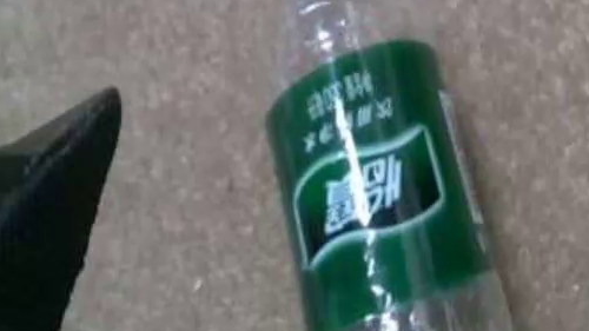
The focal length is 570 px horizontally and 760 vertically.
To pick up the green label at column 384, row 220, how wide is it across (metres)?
0.055 m
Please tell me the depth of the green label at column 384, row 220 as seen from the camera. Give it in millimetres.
164 mm
